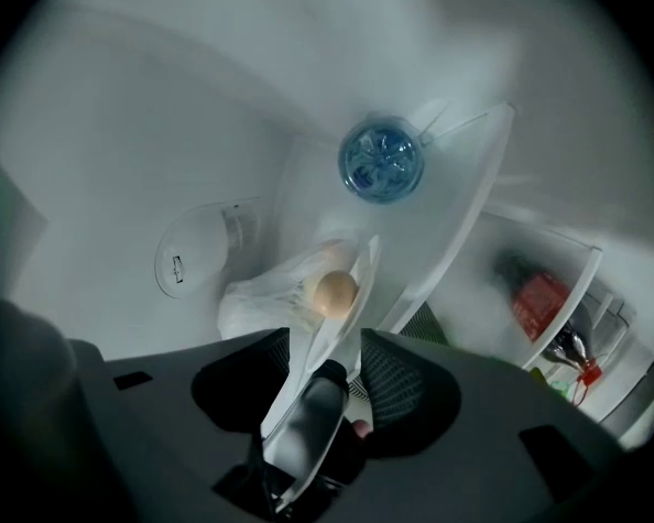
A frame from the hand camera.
**Depth-wise, pixel (292, 227) or the shelf at (455, 228): which comes first? Reply in plain English.**
The shelf at (455, 228), by the look of it.

**distance camera pixel (412, 142)
A rough figure will do. Reply in plain English.**
4 inches from the camera.

**Of pixel (359, 118) and pixel (195, 275), which sits deeper in the scene? Reply in plain English.**
Pixel (195, 275), it's more distant.

**In the actual world, pixel (284, 278) is how far from the shelf at (455, 228)? A rough figure will do. Reply in plain English.**
Best guess: 11 inches.

**Nearer to camera: pixel (230, 324), or pixel (426, 164)? Reply in plain English.**
Pixel (426, 164) sits closer.

**Give me the range from the camera to pixel (284, 278). A rough figure will do. Reply in plain English.**
Its depth is about 12 inches.

**So how far is pixel (426, 164) from pixel (195, 275)? A rough figure will do. Reply in plain English.**
That's roughly 11 inches.

**How far is pixel (412, 142) away from pixel (230, 324)? A rough figure will do. Reply in plain English.**
They're about 12 inches apart.

